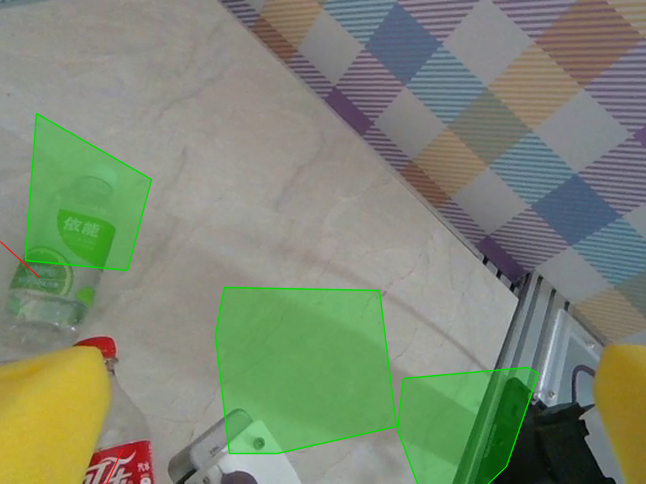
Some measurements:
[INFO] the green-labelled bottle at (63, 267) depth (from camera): 363 mm.
